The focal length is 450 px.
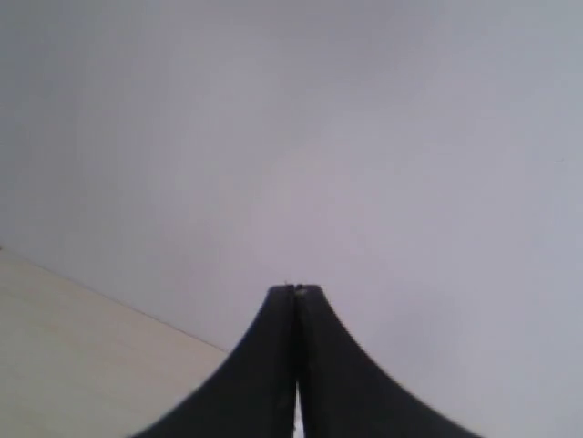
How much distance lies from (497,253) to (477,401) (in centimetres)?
26.8

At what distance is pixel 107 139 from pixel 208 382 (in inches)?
23.19

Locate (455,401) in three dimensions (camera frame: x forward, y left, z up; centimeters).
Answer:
(76.1, -27.7, -34.1)

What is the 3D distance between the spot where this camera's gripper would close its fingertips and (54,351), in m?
0.488

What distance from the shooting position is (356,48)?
58.6cm

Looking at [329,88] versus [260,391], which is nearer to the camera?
[260,391]

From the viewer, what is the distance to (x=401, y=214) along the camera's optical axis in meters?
0.664

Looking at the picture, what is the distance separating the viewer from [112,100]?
0.591 metres

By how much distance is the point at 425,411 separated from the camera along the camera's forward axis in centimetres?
6.4

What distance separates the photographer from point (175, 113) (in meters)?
0.603

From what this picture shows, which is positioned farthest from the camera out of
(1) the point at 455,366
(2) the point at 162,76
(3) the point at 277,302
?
(1) the point at 455,366

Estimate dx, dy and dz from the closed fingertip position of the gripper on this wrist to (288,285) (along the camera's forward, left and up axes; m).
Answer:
(0.568, 0.004, -0.101)

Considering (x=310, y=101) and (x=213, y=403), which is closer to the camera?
(x=213, y=403)

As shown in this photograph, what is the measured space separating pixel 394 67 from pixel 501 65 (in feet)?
0.454

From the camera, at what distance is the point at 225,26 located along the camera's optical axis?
22.62 inches

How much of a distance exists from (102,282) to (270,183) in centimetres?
28.5

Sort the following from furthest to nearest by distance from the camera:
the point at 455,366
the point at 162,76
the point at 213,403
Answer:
the point at 455,366 → the point at 162,76 → the point at 213,403

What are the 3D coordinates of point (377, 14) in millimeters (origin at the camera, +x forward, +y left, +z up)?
(572, -111, 234)

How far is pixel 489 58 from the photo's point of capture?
23.14 inches

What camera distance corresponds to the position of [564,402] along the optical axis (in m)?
0.786

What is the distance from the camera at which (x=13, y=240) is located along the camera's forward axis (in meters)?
0.630

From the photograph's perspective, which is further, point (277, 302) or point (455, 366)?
point (455, 366)

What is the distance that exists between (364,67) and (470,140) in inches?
7.15

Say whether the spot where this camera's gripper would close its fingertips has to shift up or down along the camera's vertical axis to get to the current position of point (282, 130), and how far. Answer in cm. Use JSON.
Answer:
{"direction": "up", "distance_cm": 12.7}

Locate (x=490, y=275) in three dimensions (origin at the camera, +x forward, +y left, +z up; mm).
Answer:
(702, -311, -118)

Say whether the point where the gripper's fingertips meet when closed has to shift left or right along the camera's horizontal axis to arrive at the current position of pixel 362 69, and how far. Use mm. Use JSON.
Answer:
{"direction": "right", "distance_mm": 94}

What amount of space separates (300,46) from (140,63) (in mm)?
207
